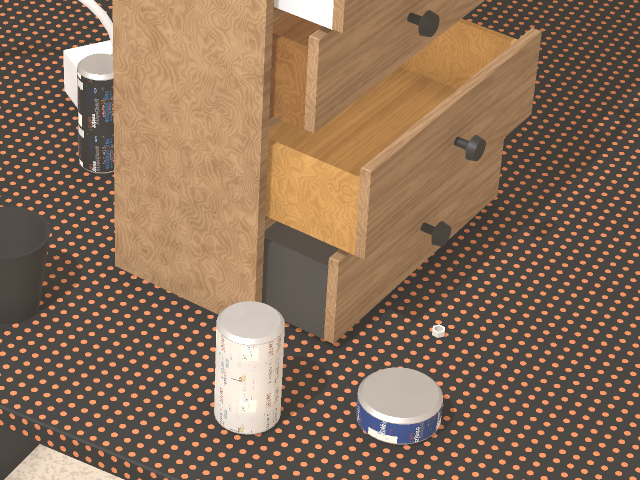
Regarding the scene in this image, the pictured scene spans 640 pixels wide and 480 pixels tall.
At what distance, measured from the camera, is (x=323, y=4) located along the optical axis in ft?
6.692

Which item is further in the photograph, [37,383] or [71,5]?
[71,5]

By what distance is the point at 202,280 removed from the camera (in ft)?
7.530

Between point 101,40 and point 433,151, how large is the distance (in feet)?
2.208

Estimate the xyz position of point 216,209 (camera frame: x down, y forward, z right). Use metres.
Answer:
(-0.031, 2.229, -0.106)

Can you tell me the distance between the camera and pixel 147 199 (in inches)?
89.89

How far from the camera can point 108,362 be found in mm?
2235

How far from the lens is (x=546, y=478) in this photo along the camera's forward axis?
2126mm

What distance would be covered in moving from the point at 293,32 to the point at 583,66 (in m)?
0.591

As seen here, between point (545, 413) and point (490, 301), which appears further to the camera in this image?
point (490, 301)

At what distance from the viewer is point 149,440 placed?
7.030 ft

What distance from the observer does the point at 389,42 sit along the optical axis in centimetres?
218.9

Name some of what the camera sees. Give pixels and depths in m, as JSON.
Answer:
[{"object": "can", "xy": [248, 367], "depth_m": 2.100}]

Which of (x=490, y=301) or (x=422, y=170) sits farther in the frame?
(x=490, y=301)

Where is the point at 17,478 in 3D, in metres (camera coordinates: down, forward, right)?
(0.367, 3.364, -0.466)

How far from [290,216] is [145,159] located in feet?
0.557

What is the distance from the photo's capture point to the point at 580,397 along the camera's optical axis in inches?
87.66

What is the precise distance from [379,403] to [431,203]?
10.90 inches
